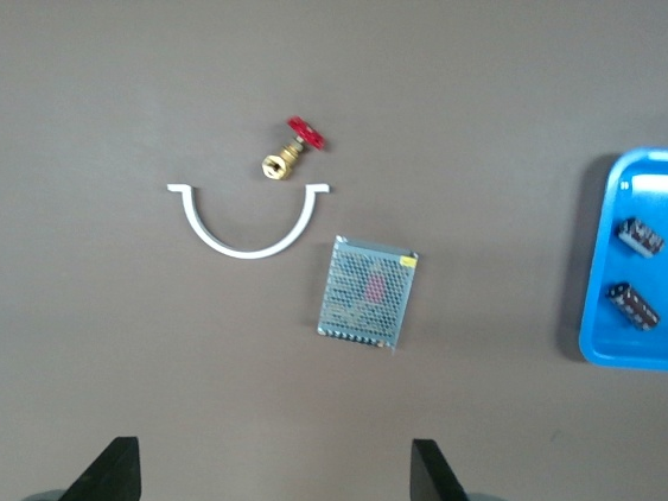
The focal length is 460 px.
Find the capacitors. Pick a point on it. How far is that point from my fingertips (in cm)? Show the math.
Where the fingertips would meet: at (275, 463), depth: about 16.4 cm
Capacitors: at (641, 235), depth: about 54.1 cm
Forward = object depth - fingertip depth = 54.1 - 16.4 = 37.7 cm
Right of the fingertips: about 41.1 cm
Down from the fingertips: about -12.7 cm
Straight-line distance = sqrt(forward^2 + right^2 + down^2) = sqrt(37.7^2 + 41.1^2 + (-12.7)^2) = 57.2 cm
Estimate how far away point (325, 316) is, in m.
0.574
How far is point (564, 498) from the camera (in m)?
0.643
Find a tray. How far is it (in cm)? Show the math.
Pixel: (603, 344)
Opposite edges: (629, 151), (629, 367)
Size in the image = 367 - 151 = 216 px
True size: about 26.4 cm
Depth = focal length * true size / size in the image = 460 * 26.4 / 216 = 56.2 cm
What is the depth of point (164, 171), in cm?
58.7
